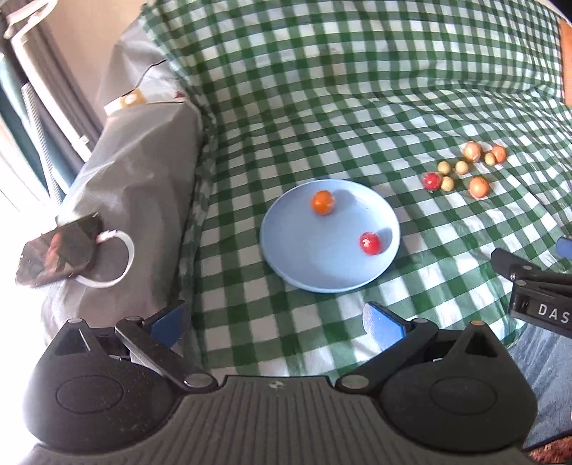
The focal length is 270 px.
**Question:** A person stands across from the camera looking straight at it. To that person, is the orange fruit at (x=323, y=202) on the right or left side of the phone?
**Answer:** left

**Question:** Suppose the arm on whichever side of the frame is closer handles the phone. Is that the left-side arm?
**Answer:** yes

